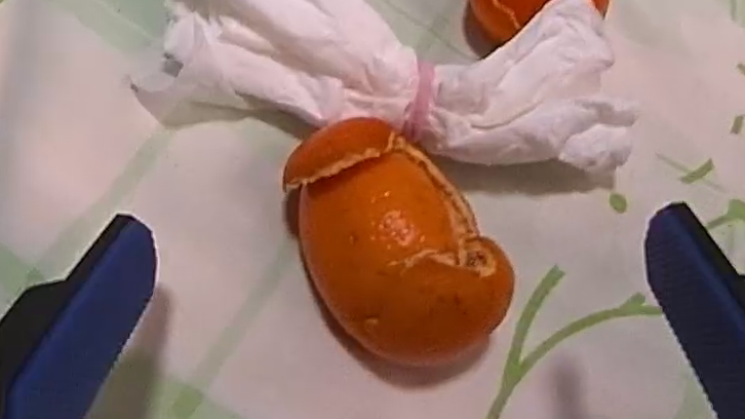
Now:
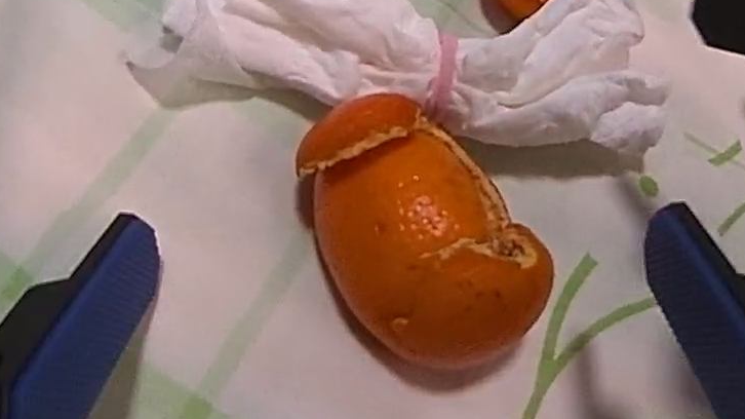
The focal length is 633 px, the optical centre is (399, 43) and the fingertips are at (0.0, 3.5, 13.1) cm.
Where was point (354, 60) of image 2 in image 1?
[338, 85]
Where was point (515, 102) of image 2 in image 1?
[487, 124]
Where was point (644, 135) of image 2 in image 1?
[612, 155]
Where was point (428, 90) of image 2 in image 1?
[406, 113]
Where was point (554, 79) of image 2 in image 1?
[524, 104]
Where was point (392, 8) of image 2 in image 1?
[373, 38]
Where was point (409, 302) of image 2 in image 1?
[378, 305]
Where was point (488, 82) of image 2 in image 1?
[462, 106]
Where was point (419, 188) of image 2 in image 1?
[390, 203]
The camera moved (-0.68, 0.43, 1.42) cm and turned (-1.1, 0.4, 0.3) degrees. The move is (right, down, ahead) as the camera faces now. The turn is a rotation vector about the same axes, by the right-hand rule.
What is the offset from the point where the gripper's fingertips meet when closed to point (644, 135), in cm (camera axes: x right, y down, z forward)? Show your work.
Same point in image 1: (612, 155)
Lens distortion: too large to triangulate
Depth by eye ≈ 17.4 cm
Right of the camera ≈ 7.2 cm
Down from the camera ≈ 2.7 cm
Offset = (right, down, depth) - fingertips = (7.2, 2.7, 17.4) - (0.0, 3.5, 13.1) = (7.2, -0.8, 4.3) cm
Between the fingers? no
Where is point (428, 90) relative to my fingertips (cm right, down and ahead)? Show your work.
Same point in image 1: (406, 113)
Lens distortion: small
Without the rotation = (406, 113) rotated by (1.1, -0.4, -0.3) degrees = (402, 101)
Parallax in x = 402 - 428 = -26 px
Pixels from centre = 402 - 399 = 3 px
Depth = (focal length × move right - pixels from centre × move ahead) / parallax = (633 × (-0.68) - 3 × 1.42) / (-26) = (-430.44 - 4.26) / (-26) = -434.7 / (-26) = 16.7 cm
Right of the camera = (x - centre x) × depth / focal length = (428 - 399) × 16.7 / 633 = 0.8 cm
Down from the camera = (y - centre y) × depth / focal length = (90 - 43) × 16.7 / 633 = 1.2 cm
Offset = (right, down, depth) - fingertips = (0.8, 1.2, 16.7) - (0.0, 3.5, 13.1) = (0.8, -2.3, 3.6) cm
Between the fingers? no
